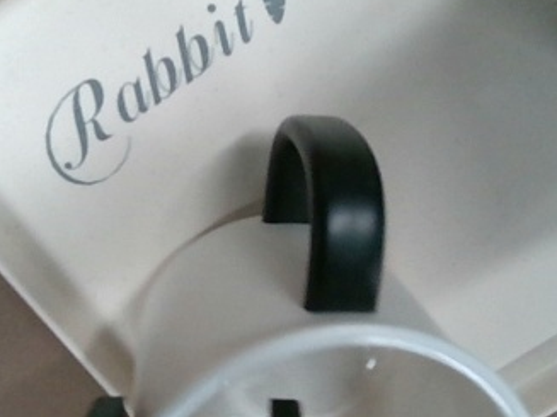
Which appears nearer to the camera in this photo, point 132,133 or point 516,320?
point 132,133

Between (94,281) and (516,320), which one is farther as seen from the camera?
(516,320)

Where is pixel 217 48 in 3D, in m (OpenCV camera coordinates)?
(-0.018, -0.047, 0.191)

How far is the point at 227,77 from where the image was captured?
0.20 meters

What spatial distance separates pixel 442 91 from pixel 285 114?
5.0 centimetres

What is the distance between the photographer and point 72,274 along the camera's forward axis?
0.674 feet

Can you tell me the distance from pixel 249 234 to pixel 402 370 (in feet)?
0.21

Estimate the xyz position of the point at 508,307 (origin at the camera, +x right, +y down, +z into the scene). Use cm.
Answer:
(8.1, 3.5, 23.7)

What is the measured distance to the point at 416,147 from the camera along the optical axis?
0.21m

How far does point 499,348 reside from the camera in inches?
9.54

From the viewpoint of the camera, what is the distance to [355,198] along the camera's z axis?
13.9 cm

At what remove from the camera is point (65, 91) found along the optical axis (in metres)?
0.19

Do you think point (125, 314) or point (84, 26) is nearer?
point (84, 26)

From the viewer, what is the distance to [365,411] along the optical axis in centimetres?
21.5

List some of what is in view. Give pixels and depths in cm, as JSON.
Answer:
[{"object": "white cup", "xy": [217, 297], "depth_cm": 15.5}]

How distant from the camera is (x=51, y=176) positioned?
0.20 metres

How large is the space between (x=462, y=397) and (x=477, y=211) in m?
0.08

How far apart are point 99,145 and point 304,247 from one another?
0.07m
